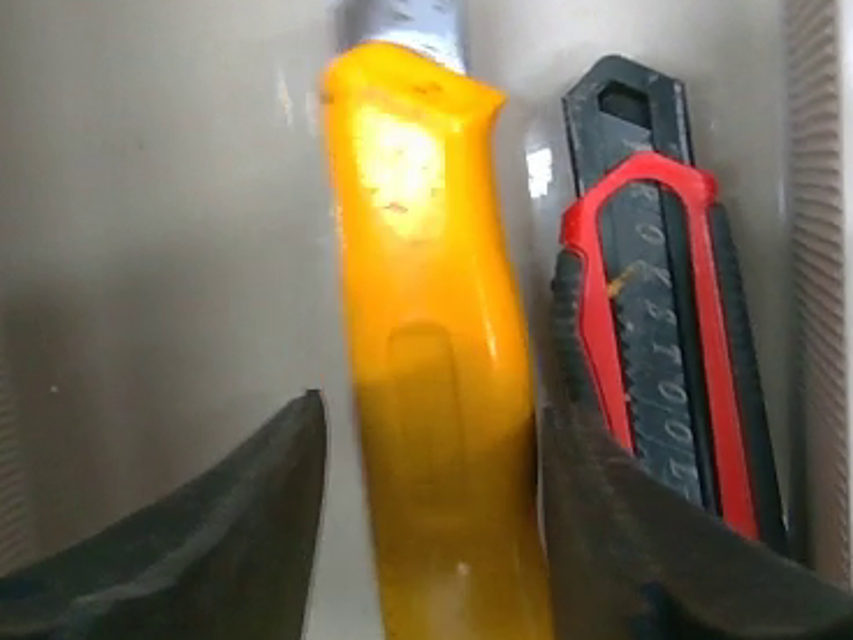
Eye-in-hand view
Ignoring sideways offset, the yellow utility knife is ahead of the fingertips along the tool axis by 1 centimeter.
